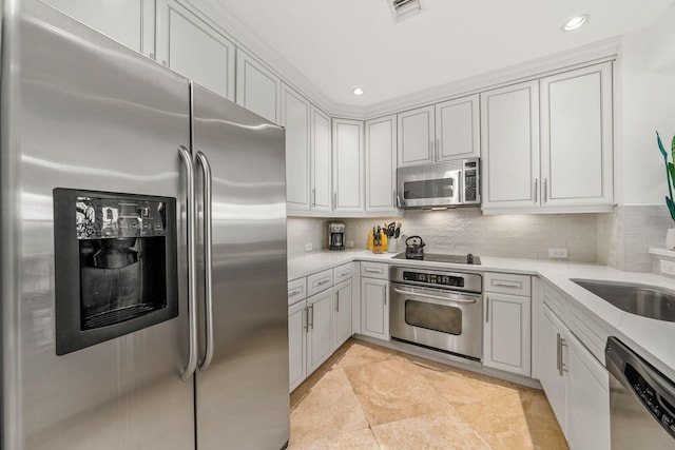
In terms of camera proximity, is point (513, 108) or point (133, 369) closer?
point (133, 369)

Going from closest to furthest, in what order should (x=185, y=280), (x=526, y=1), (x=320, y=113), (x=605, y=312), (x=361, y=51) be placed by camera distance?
(x=185, y=280)
(x=605, y=312)
(x=526, y=1)
(x=361, y=51)
(x=320, y=113)

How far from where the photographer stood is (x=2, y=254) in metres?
0.54

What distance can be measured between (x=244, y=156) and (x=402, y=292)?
1.86m

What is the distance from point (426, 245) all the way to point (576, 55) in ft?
6.42

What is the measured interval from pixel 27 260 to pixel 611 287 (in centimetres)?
245

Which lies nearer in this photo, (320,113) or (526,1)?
(526,1)

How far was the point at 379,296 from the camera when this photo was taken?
2539mm

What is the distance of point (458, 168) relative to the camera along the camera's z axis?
2443 millimetres

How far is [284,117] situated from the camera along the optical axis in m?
2.17

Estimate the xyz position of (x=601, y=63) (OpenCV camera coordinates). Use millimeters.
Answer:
(1956, -1195, 1950)

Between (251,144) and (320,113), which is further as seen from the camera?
(320,113)

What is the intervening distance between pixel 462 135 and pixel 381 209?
1.05 meters

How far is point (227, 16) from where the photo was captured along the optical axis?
160cm

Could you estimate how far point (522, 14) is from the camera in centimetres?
165

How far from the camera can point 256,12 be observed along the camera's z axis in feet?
5.30

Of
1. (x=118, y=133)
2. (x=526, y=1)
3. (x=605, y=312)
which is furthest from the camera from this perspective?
(x=526, y=1)

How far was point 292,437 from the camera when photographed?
1.53 m

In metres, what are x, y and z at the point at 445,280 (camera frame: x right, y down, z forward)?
(0.91, 0.47, 2.21)

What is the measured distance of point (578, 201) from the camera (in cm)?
203

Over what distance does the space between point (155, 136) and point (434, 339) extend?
94.1 inches

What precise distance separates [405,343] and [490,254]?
1.21 meters

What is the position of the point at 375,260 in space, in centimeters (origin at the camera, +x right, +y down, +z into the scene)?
(37, 34, 251)
